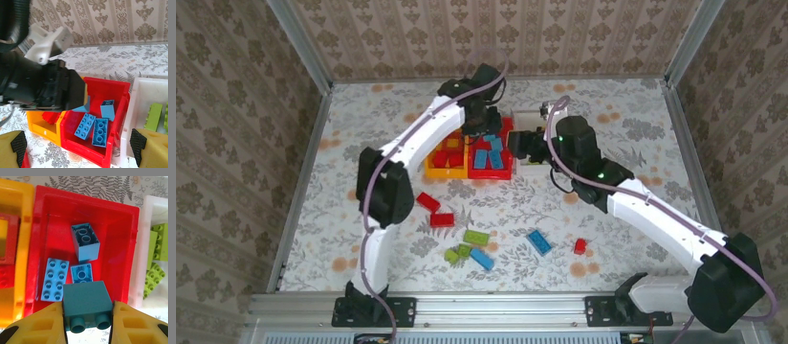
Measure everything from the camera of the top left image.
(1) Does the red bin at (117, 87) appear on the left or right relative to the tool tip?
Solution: right
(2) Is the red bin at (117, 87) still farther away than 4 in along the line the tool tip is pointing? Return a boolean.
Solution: True
